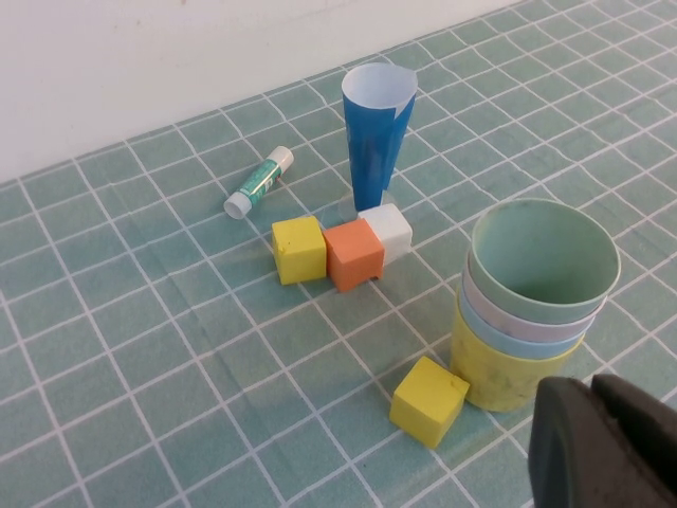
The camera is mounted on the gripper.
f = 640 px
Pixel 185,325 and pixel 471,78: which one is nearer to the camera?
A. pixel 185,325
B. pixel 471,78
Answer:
A
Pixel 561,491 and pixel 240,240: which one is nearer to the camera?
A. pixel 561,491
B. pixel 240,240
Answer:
A
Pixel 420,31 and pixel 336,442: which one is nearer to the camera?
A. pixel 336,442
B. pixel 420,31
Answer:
A
